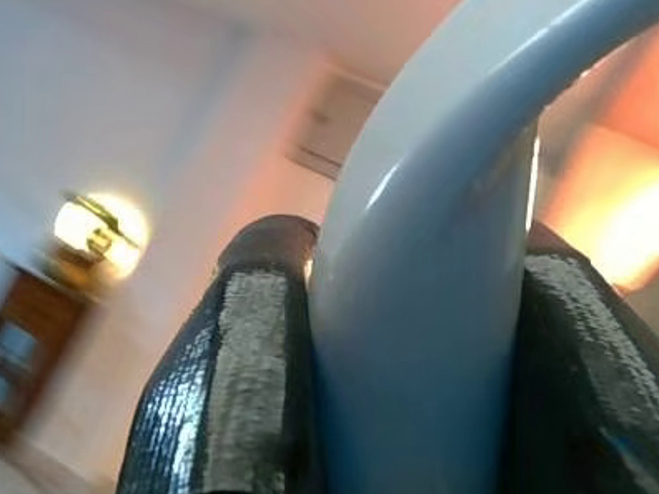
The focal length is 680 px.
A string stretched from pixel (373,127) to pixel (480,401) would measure 0.03 metres.
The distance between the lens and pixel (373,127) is 0.07 metres.
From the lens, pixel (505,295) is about 0.07 metres away.
